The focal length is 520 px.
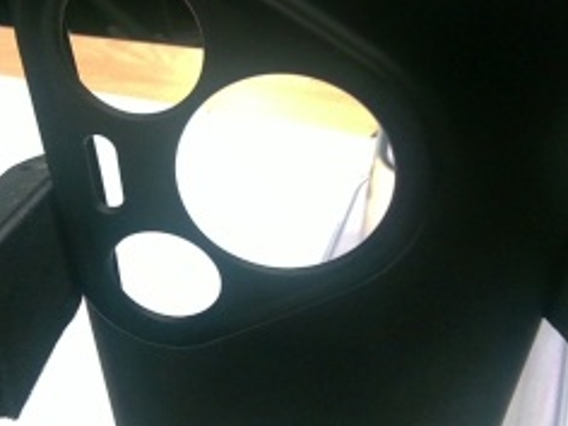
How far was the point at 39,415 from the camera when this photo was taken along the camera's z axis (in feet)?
0.942

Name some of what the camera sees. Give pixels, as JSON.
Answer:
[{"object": "phone case", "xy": [352, 198]}]

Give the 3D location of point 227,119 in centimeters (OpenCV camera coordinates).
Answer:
(-4.6, -7.5, 41.3)

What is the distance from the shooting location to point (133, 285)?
1.084ft

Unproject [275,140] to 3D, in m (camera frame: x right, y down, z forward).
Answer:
(-0.007, -0.054, 0.388)

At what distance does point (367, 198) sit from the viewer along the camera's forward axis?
255 millimetres

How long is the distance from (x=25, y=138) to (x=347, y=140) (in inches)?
10.99

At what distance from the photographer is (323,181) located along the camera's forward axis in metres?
0.356

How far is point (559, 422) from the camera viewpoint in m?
0.242

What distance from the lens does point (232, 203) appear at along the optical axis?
0.358 m

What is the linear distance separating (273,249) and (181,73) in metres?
0.250

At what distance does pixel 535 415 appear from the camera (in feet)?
0.805

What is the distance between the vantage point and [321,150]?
1.229 ft
